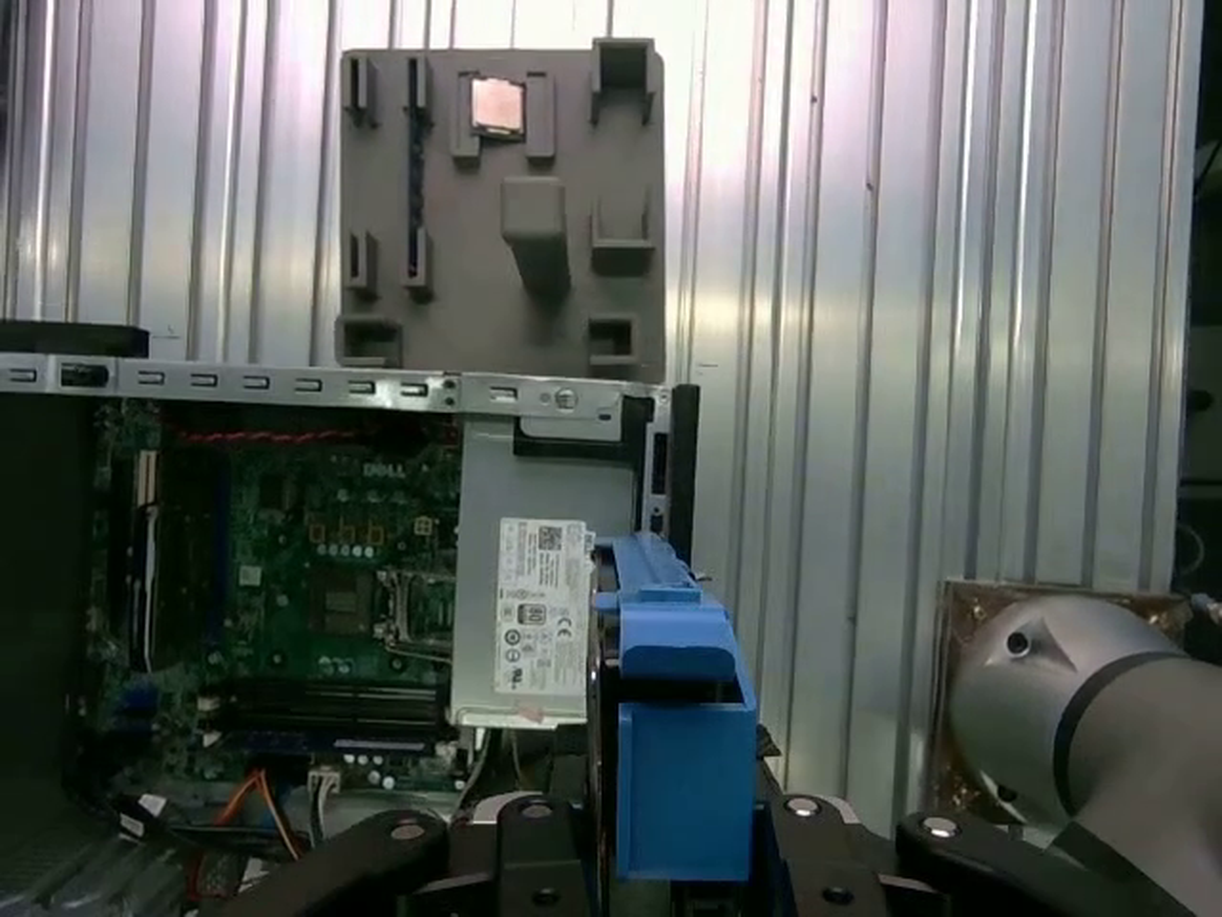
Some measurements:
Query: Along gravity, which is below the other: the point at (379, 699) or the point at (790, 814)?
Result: It's the point at (379, 699).
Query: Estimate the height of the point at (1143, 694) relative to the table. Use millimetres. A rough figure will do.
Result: It's 126 mm up.
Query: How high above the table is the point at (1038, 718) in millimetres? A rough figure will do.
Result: It's 82 mm up.
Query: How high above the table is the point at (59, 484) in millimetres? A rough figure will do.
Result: Its height is 54 mm.
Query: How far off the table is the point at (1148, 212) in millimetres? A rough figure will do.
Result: It's 0 mm up.
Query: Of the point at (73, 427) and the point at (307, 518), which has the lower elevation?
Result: The point at (307, 518) is lower.
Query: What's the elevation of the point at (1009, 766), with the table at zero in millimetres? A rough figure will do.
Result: It's 60 mm up.
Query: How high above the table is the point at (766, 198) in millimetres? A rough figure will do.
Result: Its height is 0 mm.
